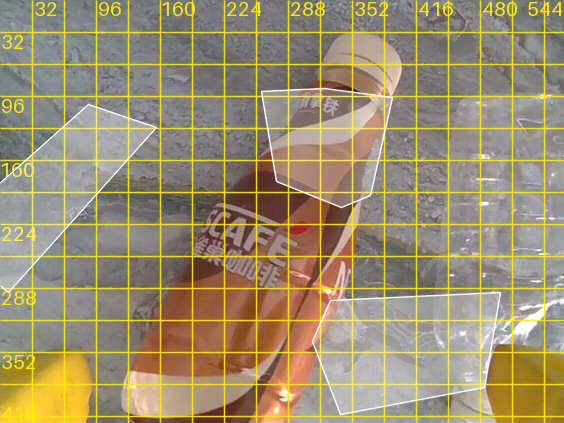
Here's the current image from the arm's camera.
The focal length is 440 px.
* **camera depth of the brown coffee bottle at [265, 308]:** 140 millimetres
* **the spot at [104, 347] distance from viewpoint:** 184 millimetres
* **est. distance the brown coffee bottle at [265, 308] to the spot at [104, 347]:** 86 millimetres
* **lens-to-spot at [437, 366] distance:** 219 millimetres
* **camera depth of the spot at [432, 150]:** 215 millimetres
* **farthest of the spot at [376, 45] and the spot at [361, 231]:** the spot at [361, 231]
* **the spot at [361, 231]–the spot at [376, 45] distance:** 82 millimetres
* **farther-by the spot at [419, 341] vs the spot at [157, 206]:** 30 millimetres
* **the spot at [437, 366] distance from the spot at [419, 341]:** 17 millimetres
